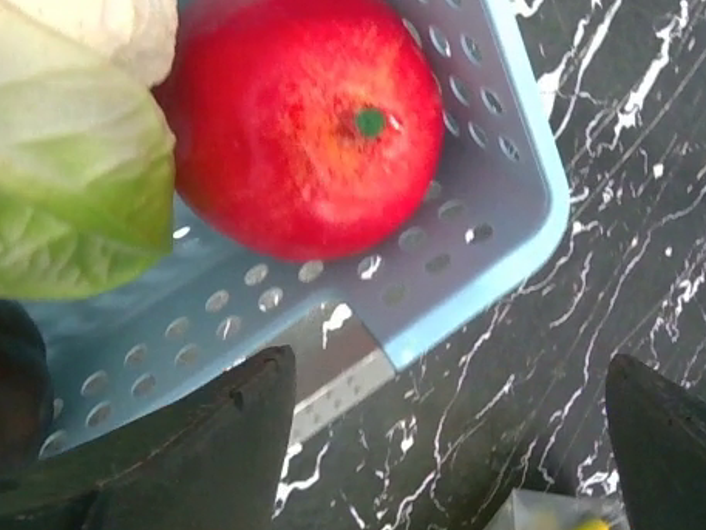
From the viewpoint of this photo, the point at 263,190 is 6 inches away.
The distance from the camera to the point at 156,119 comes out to 6 inches.
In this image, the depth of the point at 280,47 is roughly 6 inches.
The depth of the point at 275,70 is 6 inches.
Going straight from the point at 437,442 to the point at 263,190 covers 8 inches.
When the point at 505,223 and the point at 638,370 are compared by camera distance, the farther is the point at 505,223.
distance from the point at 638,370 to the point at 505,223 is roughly 3 inches
